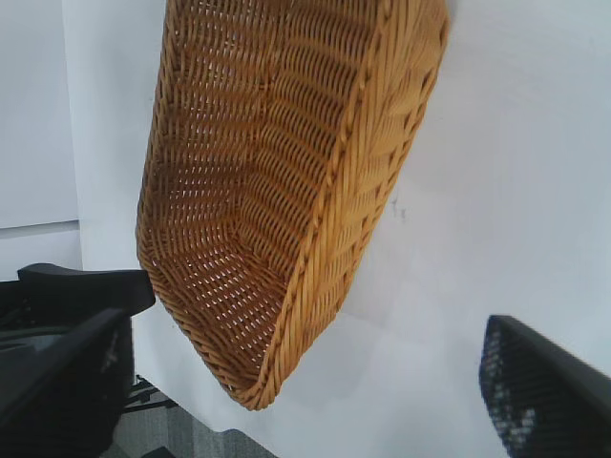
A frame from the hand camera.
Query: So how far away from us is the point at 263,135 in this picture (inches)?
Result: Around 14.6 in.
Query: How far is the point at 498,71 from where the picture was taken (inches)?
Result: I'd say 9.6 in.
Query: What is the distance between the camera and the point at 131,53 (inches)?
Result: Around 21.1 in.
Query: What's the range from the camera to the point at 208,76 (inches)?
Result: It's roughly 13.2 in from the lens.
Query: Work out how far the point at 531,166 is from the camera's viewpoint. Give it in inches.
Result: Somewhere near 9.4 in.
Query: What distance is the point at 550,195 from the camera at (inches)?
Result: Its depth is about 9.3 in.
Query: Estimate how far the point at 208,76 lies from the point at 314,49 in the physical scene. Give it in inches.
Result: About 3.0 in.
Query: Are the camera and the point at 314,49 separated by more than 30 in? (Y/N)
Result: N
